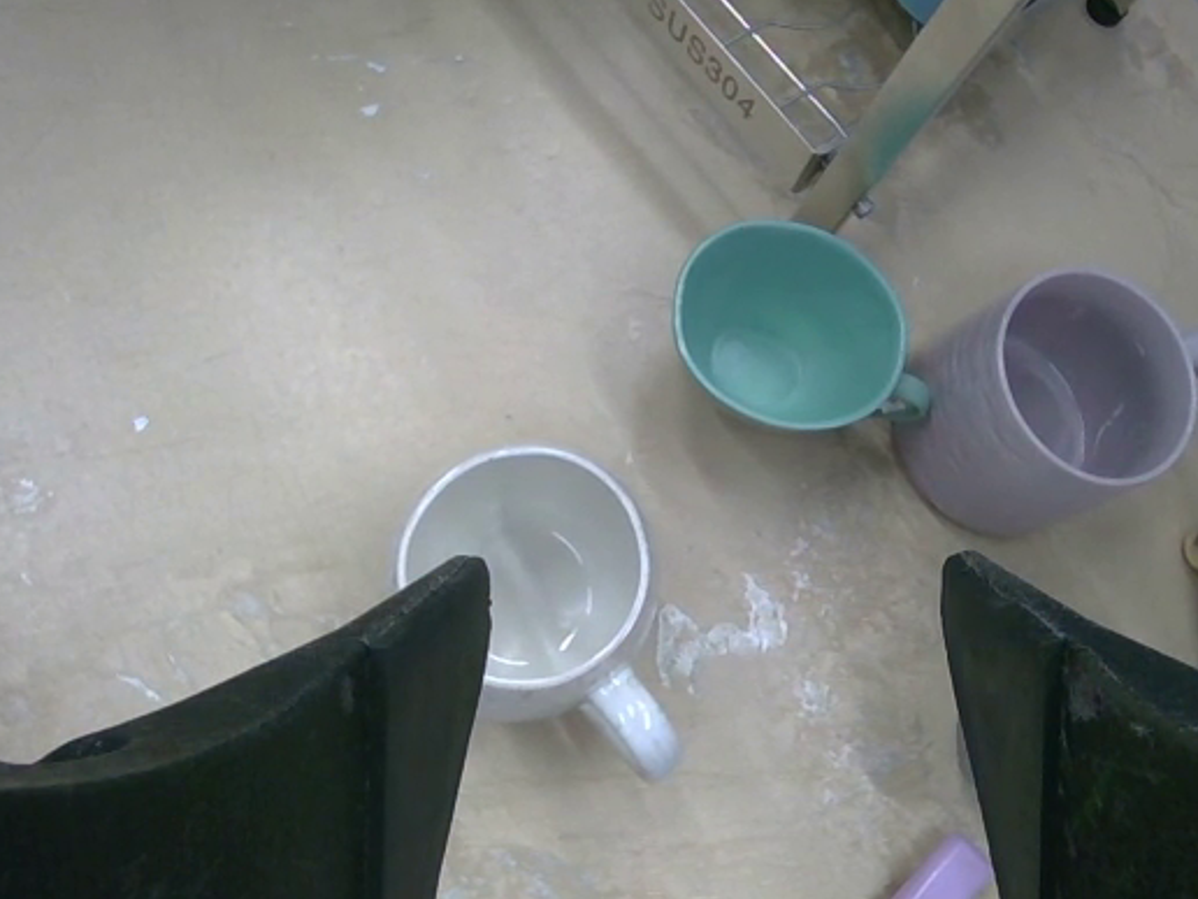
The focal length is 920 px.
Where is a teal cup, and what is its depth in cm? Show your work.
Position in the image: (790, 328)
Edge pixels: (787, 222), (809, 430)
Size in pixels = √((809 − 787)² + (430 − 222)²) = 209 px
Actual size ≈ 8.5 cm
Depth = focal length × actual size / size in pixels = 920 × 8.5 / 209 = 37.4 cm
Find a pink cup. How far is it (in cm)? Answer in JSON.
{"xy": [1064, 386], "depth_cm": 42.7}
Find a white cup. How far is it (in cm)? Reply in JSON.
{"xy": [544, 514], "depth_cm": 34.0}
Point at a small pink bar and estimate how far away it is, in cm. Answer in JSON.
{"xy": [955, 874], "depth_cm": 36.5}
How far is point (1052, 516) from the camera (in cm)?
38.5
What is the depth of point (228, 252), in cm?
37.0
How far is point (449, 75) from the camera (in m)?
0.412
